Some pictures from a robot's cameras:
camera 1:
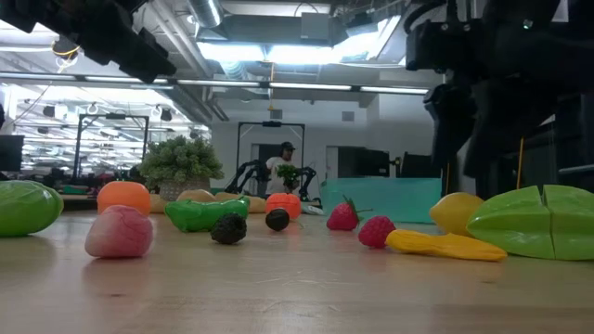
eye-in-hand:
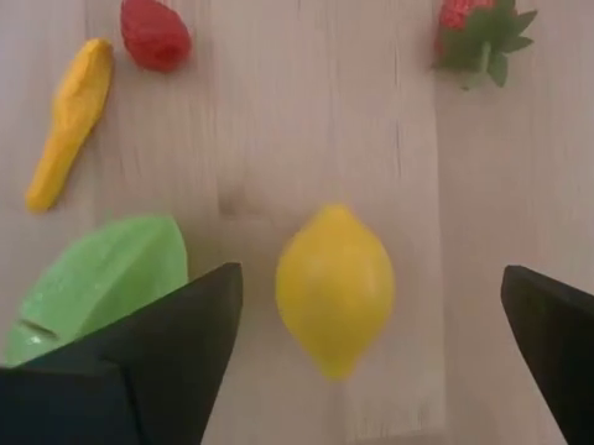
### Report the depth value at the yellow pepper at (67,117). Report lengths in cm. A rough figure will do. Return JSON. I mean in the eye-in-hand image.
{"answer_cm": 14}

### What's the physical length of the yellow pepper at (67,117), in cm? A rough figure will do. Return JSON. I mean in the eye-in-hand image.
{"answer_cm": 7}

